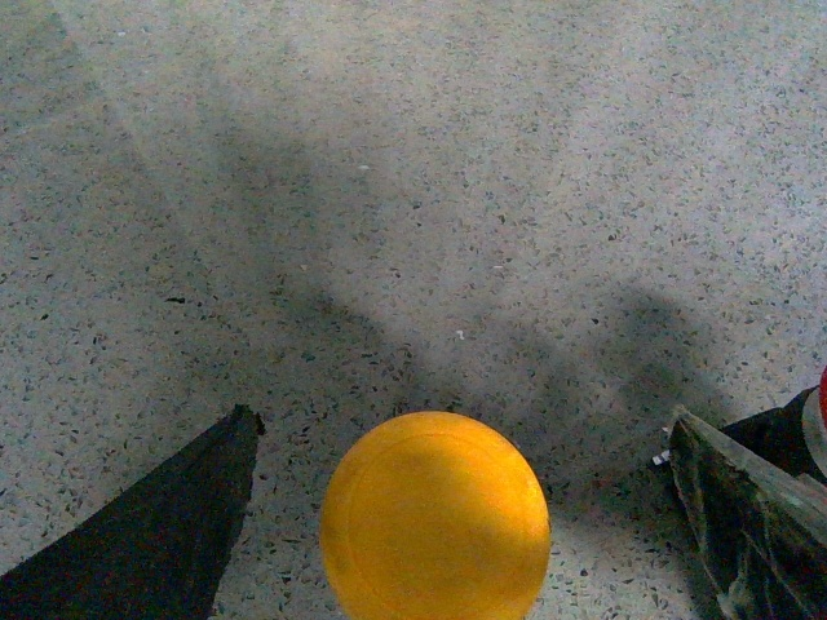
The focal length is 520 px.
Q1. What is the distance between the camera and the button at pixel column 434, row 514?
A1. 3.1 inches or so.

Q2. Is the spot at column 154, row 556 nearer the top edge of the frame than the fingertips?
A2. No.

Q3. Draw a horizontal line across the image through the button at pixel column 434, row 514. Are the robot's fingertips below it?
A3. No.

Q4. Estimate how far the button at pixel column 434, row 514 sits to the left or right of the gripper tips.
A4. Just about 0.2 inches to the left.

